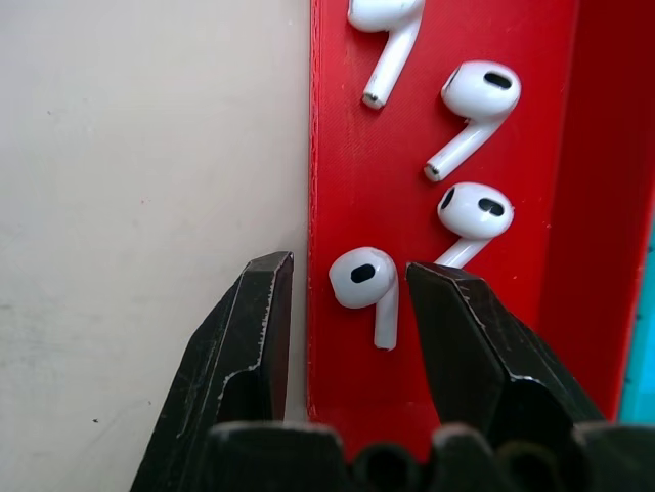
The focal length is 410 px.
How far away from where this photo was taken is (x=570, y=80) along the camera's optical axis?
0.11 meters

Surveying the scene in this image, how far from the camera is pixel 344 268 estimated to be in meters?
0.10

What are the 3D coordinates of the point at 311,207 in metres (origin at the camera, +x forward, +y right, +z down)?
(0.105, -0.003, -0.009)

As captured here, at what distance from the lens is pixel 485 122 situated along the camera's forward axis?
10.0 centimetres

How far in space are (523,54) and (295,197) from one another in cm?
7.0

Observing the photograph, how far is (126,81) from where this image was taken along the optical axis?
9.6 cm

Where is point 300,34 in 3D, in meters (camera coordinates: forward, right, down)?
(0.098, -0.005, -0.051)

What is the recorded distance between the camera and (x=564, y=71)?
0.348 ft

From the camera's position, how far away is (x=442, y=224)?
0.359 feet

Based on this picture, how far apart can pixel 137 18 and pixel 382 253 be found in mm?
81

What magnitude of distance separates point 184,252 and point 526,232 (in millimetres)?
93

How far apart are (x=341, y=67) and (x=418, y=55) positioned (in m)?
0.02

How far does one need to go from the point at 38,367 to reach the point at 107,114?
68mm

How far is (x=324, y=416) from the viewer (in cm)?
11.3

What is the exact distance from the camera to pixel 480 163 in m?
0.11

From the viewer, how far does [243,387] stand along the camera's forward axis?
6.1 cm

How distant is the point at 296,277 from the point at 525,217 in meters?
0.07

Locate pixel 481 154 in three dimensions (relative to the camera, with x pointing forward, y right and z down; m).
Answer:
(0.107, 0.043, -0.024)
